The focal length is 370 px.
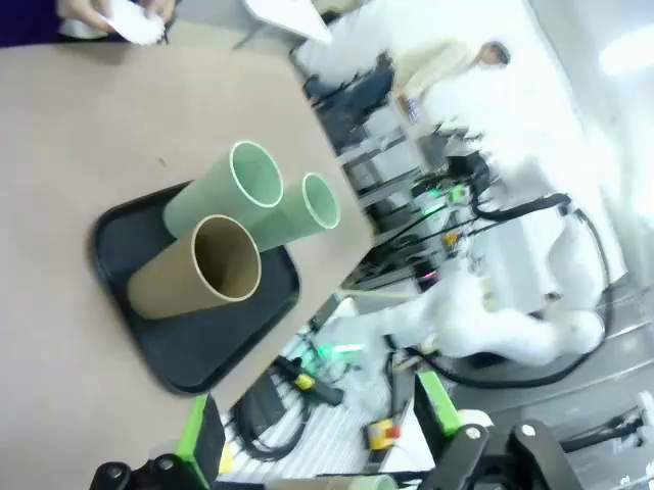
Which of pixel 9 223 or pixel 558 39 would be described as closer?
pixel 9 223

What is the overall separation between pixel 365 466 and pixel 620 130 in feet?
11.399

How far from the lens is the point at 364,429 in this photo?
0.983 m

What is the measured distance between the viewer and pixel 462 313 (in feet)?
2.473

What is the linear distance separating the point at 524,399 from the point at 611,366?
3.050 feet

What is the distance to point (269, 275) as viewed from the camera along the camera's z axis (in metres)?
0.625

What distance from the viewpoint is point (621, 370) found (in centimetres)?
248.6

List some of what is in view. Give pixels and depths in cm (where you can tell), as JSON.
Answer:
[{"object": "coasters", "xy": [134, 19]}, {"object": "tan cup", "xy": [193, 271], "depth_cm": 31.7}, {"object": "tray", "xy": [204, 351], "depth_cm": 46.8}]

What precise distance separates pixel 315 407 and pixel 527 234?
6.499 feet

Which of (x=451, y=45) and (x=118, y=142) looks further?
(x=451, y=45)

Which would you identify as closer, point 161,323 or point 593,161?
point 161,323

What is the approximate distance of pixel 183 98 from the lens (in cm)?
56.6

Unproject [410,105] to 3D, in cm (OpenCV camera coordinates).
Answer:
(54.4, -89.5, 211.5)

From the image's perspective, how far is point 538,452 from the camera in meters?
0.070

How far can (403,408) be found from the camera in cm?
109.3

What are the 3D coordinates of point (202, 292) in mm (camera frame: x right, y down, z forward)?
(-110, 38, 330)

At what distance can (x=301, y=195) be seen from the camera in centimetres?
49.5

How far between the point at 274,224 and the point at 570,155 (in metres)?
3.255
